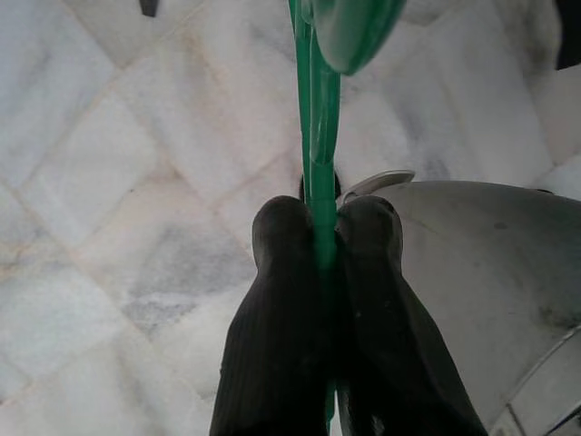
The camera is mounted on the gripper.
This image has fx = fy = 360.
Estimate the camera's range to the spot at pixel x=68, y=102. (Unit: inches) 22.8
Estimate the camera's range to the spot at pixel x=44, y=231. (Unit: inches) 24.0
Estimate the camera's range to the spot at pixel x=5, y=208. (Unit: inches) 23.7
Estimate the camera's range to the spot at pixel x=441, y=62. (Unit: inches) 21.3
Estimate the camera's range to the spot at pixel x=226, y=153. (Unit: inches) 22.4
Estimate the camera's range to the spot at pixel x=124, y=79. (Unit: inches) 22.5
